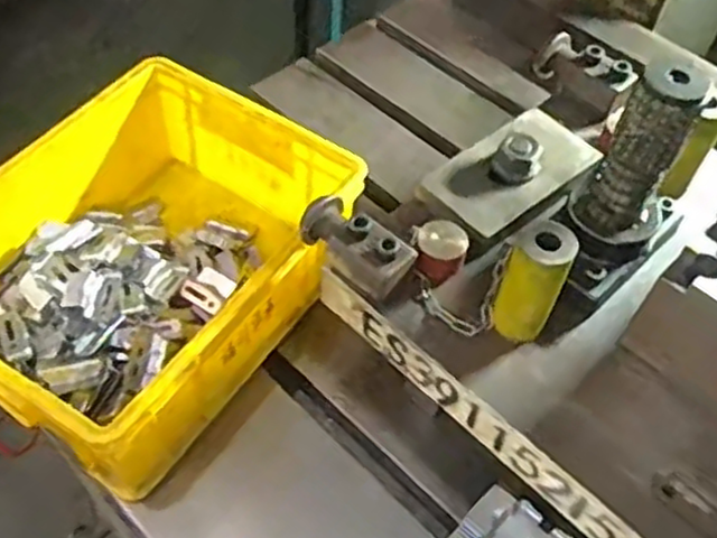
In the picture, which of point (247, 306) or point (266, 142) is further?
point (266, 142)

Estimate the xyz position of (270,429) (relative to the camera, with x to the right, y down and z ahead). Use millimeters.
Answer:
(-76, 139, 673)

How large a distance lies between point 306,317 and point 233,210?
13.4cm

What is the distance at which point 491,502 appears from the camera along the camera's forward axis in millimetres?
577

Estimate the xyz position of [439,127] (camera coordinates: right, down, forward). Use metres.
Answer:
(0.097, -0.170, 0.943)

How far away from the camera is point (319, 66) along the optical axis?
994 millimetres

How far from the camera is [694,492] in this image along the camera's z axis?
1.780 feet

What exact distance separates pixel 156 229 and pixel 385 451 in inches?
12.39

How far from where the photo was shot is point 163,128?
806 mm

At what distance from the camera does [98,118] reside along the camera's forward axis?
740 mm

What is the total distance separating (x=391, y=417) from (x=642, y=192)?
298 millimetres

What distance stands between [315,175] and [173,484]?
0.998 ft

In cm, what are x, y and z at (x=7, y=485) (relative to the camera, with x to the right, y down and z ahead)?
(-79.3, 48.9, 173.6)

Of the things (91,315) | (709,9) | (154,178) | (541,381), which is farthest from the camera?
(709,9)

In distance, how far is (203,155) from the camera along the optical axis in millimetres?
817

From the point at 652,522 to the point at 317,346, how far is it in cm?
35.1

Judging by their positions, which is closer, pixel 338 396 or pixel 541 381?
pixel 541 381

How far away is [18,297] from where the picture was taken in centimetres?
66.9

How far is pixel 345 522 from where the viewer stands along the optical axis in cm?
63.7

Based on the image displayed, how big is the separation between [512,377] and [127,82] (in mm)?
465

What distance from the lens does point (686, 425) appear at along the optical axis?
1.855ft

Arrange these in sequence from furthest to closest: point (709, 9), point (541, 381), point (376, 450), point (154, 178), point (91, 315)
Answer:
1. point (709, 9)
2. point (154, 178)
3. point (376, 450)
4. point (91, 315)
5. point (541, 381)

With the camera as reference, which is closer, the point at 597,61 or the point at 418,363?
the point at 418,363
